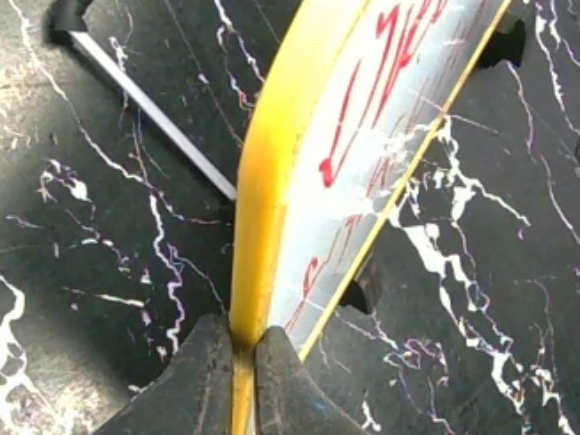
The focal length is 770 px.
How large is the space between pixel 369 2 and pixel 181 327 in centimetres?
23.4

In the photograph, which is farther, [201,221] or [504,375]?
[504,375]

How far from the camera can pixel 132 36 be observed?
296 millimetres

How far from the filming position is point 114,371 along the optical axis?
286 millimetres

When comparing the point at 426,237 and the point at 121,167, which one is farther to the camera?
the point at 426,237

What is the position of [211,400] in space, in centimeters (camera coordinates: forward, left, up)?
(9.9, 1.0, -2.4)

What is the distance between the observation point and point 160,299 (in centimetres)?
29.7

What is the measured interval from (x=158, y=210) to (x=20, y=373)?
8.0 centimetres

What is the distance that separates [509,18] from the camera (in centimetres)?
36.5

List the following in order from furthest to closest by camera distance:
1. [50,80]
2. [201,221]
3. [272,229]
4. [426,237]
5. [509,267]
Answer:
[509,267], [426,237], [201,221], [50,80], [272,229]

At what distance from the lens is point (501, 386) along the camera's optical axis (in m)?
0.385

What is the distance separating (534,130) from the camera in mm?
405

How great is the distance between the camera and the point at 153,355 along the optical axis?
0.294 metres

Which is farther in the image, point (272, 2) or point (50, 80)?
point (272, 2)

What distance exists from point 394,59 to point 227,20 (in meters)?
0.199

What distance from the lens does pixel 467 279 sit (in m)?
0.376

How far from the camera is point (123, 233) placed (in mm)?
290

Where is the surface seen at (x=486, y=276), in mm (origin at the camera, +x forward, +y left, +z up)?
(384, -97, -29)

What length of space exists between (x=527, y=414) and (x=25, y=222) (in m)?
0.267

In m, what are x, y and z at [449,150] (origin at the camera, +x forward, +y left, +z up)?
(0.375, -0.076, 0.032)

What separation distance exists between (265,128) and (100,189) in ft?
0.703

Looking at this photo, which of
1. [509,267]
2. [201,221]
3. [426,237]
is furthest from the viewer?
[509,267]
